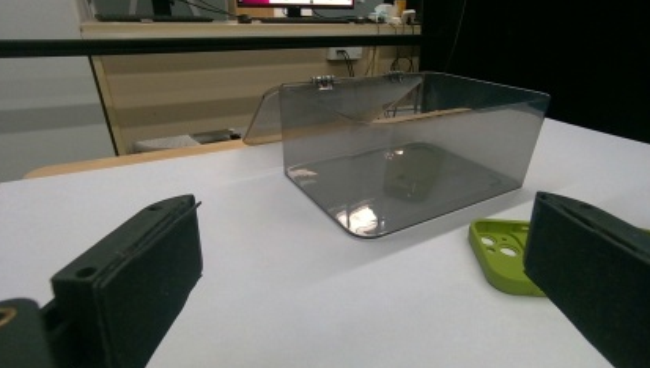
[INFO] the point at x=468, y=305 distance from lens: 21.3cm
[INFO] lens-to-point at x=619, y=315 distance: 6.6cm
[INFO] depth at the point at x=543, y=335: 19.4cm
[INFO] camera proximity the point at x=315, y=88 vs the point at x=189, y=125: the point at x=315, y=88
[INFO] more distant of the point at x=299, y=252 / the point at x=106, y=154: the point at x=106, y=154
